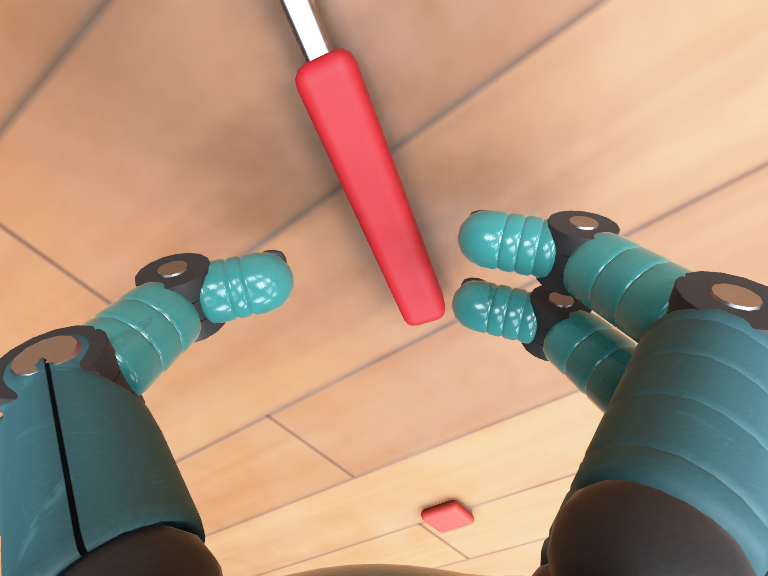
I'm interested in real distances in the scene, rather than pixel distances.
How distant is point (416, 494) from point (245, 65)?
0.266 meters

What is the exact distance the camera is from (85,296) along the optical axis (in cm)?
16.8

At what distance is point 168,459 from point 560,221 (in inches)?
3.76

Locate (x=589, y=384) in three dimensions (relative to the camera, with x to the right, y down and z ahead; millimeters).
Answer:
(49, 23, 91)

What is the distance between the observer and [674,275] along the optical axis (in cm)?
7.3

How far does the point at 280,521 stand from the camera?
0.288 m

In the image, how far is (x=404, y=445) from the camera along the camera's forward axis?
233 millimetres

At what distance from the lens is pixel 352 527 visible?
0.295 metres

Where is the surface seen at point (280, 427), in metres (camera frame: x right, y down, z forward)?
(-0.060, 0.080, 0.222)

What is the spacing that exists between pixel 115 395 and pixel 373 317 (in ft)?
0.378

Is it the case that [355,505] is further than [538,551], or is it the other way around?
[538,551]

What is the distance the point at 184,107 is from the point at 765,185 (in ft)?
0.672

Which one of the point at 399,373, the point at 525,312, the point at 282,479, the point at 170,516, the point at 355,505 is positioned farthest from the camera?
the point at 355,505

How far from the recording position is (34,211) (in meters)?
0.145

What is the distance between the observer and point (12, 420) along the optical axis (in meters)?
0.063

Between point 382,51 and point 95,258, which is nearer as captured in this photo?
point 382,51

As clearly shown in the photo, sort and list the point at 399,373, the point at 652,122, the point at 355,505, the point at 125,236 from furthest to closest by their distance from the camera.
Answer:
the point at 355,505 → the point at 399,373 → the point at 125,236 → the point at 652,122

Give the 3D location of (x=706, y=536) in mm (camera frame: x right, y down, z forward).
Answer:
(31, 24, 37)

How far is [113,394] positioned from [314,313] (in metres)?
0.107

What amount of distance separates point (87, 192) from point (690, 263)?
0.777 feet

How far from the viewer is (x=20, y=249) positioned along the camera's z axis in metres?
0.154

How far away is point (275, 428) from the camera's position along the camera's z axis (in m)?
0.223

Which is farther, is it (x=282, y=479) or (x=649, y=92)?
(x=282, y=479)
